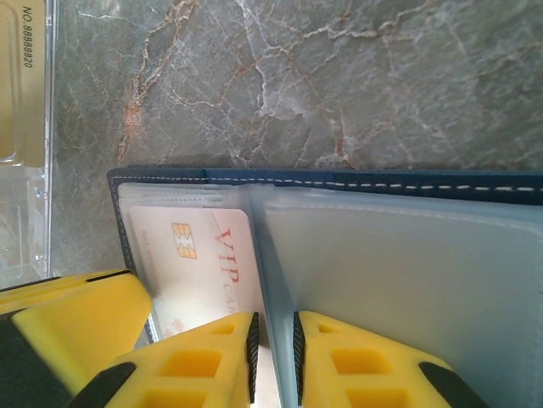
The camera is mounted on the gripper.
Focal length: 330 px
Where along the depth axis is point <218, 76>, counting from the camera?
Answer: Close to 0.093 m.
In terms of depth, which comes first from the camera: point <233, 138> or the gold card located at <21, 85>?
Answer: Looks like point <233, 138>.
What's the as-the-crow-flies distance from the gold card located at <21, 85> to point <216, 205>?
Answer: Best guess: 0.119 m.
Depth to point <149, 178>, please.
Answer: Maybe 0.122 m.
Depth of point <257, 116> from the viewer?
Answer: The depth is 0.089 m.
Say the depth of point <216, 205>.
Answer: 0.093 m or so.
